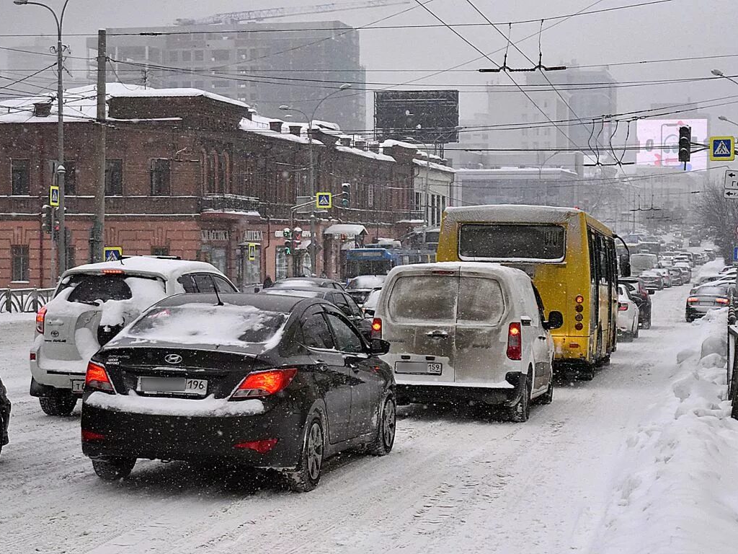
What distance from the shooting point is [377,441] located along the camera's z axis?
10.2m

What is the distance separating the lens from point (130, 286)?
1244 cm

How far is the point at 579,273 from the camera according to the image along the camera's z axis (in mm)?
17344

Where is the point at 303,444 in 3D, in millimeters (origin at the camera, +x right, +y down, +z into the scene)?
(-474, 1205, 8152)

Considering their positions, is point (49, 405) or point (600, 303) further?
point (600, 303)

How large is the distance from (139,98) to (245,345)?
50.9 metres

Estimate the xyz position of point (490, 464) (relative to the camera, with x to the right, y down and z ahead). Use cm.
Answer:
(107, 165, 1004)

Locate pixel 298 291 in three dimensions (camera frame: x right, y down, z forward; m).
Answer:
(-1.45, 0.29, 23.41)

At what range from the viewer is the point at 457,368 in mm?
12901

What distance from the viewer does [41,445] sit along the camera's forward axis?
1041cm

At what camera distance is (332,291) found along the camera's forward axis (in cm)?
2309

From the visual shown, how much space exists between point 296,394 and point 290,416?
0.60ft

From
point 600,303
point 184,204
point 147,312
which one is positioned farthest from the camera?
point 184,204

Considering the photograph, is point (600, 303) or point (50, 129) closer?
point (600, 303)

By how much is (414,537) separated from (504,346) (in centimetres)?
600

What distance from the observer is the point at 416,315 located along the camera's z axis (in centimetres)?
1317

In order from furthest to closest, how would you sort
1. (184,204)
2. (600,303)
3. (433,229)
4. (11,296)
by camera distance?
(433,229) → (184,204) → (11,296) → (600,303)

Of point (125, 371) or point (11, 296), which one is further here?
point (11, 296)

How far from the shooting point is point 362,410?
962 cm

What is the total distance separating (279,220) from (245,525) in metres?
59.3

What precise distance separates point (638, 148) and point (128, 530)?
40032 mm

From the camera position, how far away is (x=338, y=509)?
307 inches

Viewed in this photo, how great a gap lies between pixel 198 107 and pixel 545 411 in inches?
1764
